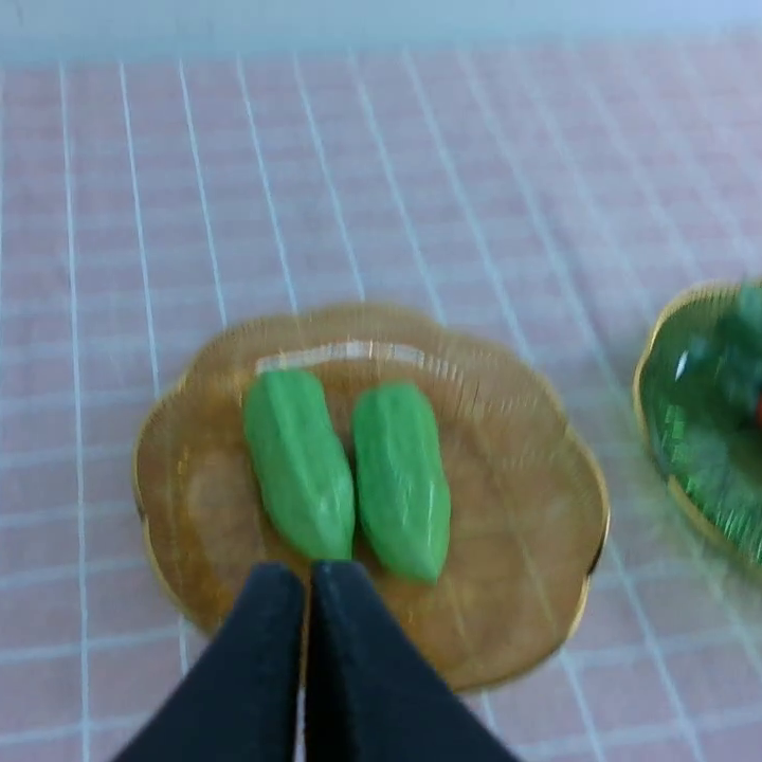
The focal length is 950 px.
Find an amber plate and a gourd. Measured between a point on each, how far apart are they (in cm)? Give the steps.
Amber plate: at (488, 620), depth ≈ 45.1 cm
Gourd: at (300, 461), depth ≈ 46.2 cm
Difference across the image ≈ 11.5 cm
Depth difference = 46.2 − 45.1 = 1.1 cm
Distance = √(difference across the image² + depth difference²) = √(11.5² + 1.1²) = 11.6 cm
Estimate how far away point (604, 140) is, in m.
0.71
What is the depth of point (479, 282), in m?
0.61
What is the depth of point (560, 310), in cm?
60.1
